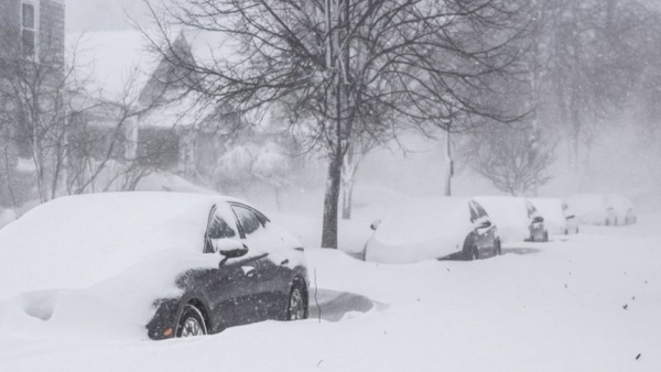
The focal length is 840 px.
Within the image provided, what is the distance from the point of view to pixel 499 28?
1614 centimetres

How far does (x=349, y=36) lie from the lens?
1527cm

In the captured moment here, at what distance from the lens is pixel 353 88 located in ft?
52.1

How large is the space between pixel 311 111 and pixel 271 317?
1029 centimetres

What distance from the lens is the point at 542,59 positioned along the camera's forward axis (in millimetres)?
38219

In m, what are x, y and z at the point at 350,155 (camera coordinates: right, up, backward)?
(0.80, 1.19, -32.94)

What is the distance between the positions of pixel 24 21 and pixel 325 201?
13.2 m

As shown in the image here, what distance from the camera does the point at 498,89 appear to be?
3244cm

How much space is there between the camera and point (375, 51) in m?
17.3

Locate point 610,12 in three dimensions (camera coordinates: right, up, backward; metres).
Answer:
(13.36, 8.27, -39.84)

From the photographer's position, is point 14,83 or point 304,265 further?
point 14,83

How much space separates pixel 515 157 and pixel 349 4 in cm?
2532

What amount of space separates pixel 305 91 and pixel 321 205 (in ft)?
112

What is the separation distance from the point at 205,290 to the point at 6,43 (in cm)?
1563

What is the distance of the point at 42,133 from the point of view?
1742 cm

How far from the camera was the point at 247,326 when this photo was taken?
20.3 ft

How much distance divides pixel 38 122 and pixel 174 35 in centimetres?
2518

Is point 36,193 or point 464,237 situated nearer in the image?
point 464,237

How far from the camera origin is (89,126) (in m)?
22.9

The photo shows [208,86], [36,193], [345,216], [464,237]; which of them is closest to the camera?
[464,237]

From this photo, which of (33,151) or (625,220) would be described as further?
(625,220)

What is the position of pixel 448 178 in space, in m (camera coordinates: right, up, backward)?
(4.38, 0.26, -30.89)

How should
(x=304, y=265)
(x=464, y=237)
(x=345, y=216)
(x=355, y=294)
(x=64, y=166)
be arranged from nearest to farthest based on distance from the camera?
(x=304, y=265), (x=355, y=294), (x=464, y=237), (x=64, y=166), (x=345, y=216)
